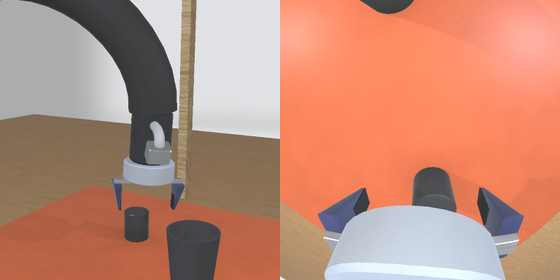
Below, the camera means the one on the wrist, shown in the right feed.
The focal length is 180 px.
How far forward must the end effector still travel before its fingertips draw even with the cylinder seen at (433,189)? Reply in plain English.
Looking down the gripper's axis, the fingertips are behind the cylinder seen at (433,189) by 2.3 cm.
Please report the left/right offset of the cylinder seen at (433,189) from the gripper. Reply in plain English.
The left/right displacement of the cylinder seen at (433,189) relative to the tool tip is 0.9 cm right.
